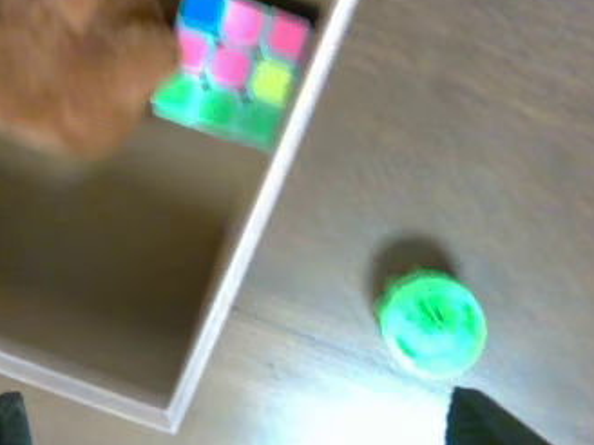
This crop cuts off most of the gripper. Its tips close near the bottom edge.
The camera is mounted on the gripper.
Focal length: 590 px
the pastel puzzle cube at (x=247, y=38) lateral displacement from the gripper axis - Right by 0.4in
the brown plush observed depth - 9.0in
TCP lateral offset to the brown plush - Left by 2.6in
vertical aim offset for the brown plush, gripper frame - Up by 1.5in
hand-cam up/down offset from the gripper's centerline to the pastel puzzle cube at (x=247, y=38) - Up by 1.3in
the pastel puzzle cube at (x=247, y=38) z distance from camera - 9.8in
